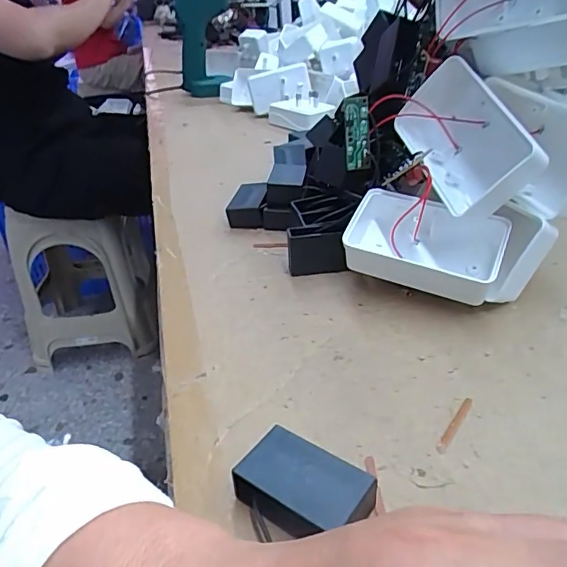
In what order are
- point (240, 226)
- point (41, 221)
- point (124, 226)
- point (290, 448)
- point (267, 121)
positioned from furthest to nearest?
point (124, 226)
point (41, 221)
point (267, 121)
point (240, 226)
point (290, 448)

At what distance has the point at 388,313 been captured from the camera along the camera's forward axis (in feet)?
1.010

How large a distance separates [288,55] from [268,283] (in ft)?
1.768

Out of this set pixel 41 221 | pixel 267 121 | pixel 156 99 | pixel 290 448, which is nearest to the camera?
pixel 290 448

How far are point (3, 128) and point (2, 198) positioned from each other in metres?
0.226

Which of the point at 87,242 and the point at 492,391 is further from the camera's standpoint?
the point at 87,242

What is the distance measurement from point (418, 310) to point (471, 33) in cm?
17.1

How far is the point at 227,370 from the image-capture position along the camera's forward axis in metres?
0.269

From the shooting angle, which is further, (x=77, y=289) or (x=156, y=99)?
(x=77, y=289)

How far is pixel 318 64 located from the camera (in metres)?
0.776

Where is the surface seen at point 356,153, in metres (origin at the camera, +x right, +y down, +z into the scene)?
(0.048, -0.086, 0.336)

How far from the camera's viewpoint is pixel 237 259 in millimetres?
380

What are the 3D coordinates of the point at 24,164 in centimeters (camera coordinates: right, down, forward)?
(-60.9, -27.9, 119.1)

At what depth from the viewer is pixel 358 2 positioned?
0.829 m

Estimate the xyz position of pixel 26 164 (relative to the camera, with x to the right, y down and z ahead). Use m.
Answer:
(-0.601, -0.280, 1.185)

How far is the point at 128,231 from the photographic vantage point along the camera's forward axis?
148.5 cm

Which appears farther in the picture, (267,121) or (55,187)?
(55,187)

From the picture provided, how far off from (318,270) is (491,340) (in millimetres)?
121

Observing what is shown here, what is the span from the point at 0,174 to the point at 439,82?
1.222 metres

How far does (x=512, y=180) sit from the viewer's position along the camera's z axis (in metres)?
0.278

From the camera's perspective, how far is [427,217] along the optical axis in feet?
1.058

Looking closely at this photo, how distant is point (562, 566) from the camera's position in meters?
0.098
